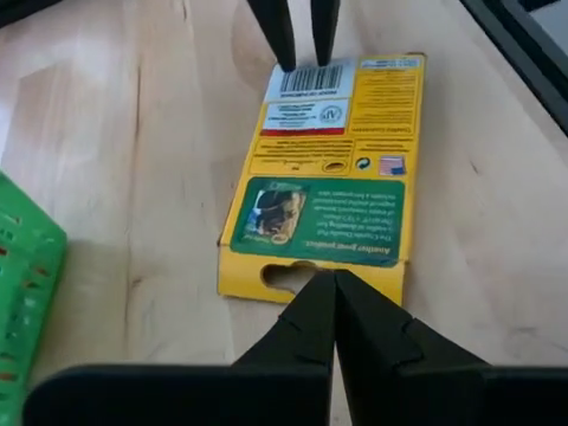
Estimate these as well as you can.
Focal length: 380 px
Looking at this photo, what's the depth of the spot at pixel <201, 320>?
(A) 15.0 centimetres
(B) 22.0 centimetres
A
Can you tell how far the yellow crayon box seen at <324, 166> is from the camera?
(A) 28.9 centimetres
(B) 15.8 centimetres
(C) 53.0 centimetres
(D) 97.1 centimetres
B
From where this photo was taken, how far away is the spot at pixel <318, 304>?
(A) 8.0 centimetres
(B) 13.5 centimetres
A
Find the depth of the spot at pixel <170, 298>.
(A) 10.0 centimetres
(B) 15.8 centimetres
B
Guess how far the spot at pixel <354, 163> is from the lens.
(A) 15.4 centimetres
(B) 22.0 centimetres
A
